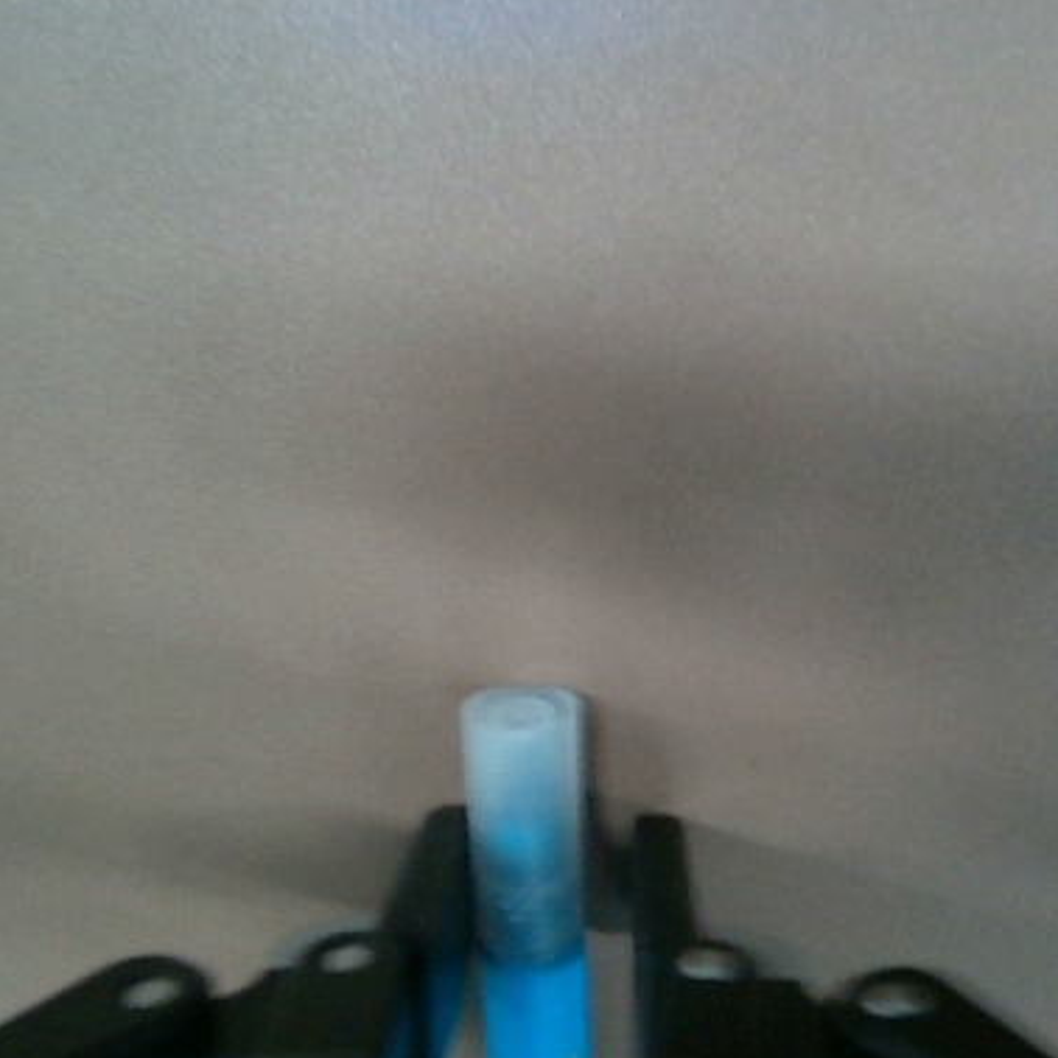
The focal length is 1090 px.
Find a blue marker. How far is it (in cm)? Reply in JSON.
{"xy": [519, 729], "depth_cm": 14.3}
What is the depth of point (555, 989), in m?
0.150
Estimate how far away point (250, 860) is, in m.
0.159
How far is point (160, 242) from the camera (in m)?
0.135
